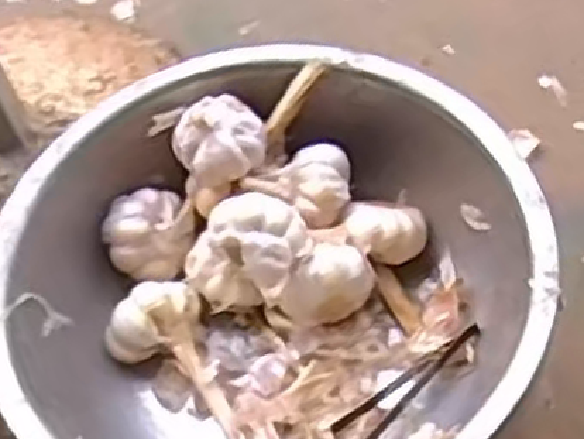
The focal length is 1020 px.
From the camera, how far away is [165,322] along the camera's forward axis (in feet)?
2.076

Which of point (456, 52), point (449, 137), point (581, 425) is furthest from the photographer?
point (456, 52)

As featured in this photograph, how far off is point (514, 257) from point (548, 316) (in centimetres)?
6.6

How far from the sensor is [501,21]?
1146mm

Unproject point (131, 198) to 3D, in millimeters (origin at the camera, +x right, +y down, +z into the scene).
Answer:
(-99, -13, 657)

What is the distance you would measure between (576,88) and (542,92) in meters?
0.037

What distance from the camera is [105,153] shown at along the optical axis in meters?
0.651

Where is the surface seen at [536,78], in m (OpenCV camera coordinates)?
(0.266, -0.154, 1.090)

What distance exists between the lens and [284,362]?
63.2 cm

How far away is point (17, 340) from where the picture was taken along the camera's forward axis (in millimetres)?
575

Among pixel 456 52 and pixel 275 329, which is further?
pixel 456 52

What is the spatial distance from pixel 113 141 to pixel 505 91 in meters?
0.554

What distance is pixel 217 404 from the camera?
61.8 cm

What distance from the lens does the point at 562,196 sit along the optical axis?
101.8cm

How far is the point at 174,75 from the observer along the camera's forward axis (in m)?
0.657

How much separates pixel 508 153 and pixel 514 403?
158 millimetres

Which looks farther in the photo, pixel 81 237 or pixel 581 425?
pixel 581 425

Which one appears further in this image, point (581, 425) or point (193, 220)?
point (581, 425)

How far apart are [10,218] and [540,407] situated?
503mm

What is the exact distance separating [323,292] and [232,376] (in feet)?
0.269

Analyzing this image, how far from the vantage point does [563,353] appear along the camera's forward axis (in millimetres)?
914

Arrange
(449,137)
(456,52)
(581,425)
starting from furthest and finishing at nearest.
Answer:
(456,52), (581,425), (449,137)

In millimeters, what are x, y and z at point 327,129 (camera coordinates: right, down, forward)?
(24, -59, 666)
